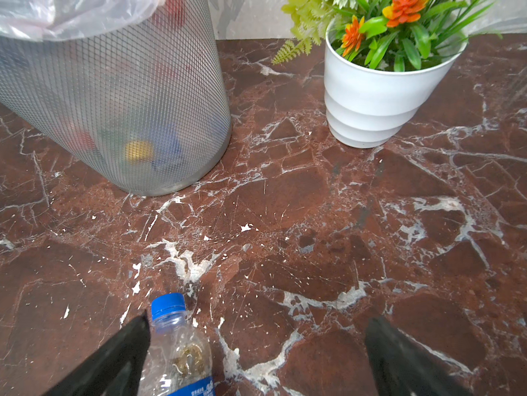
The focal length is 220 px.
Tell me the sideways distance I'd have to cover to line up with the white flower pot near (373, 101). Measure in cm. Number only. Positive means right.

12.4

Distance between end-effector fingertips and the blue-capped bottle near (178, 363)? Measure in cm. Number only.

12.5

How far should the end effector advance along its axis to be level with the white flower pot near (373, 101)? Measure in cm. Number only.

18.1

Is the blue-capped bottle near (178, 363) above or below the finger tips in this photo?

below

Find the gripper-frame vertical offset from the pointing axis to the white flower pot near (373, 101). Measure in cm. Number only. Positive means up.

6.9

